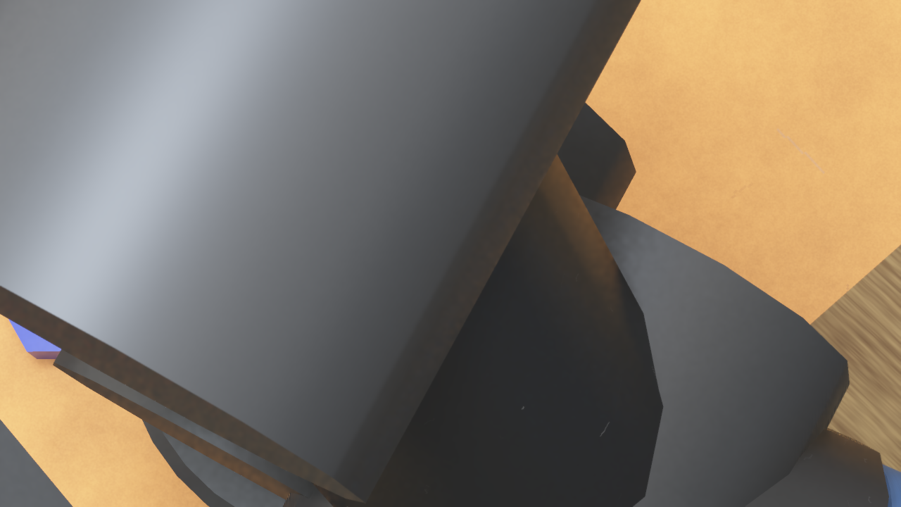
<question>Compute the depth of the spot at (x=505, y=249) in camera coordinates. (in cm)</question>
<answer>39.4 cm.</answer>
<question>Farther one, the spot at (x=353, y=298) or the spot at (x=430, y=394)?</question>
<answer>The spot at (x=430, y=394).</answer>
<question>What's the range from the camera to the spot at (x=557, y=493), in cm?</question>
<answer>44.5 cm.</answer>
<question>nearer the camera? the spot at (x=195, y=70) or the spot at (x=514, y=253)</question>
<answer>The spot at (x=195, y=70).</answer>
<question>depth of the spot at (x=463, y=151)
(in cm)</question>
<answer>35.4 cm.</answer>
<question>Could you work out the distance between the spot at (x=463, y=151) and the spot at (x=353, y=298), in cm?</question>
<answer>3.1 cm.</answer>
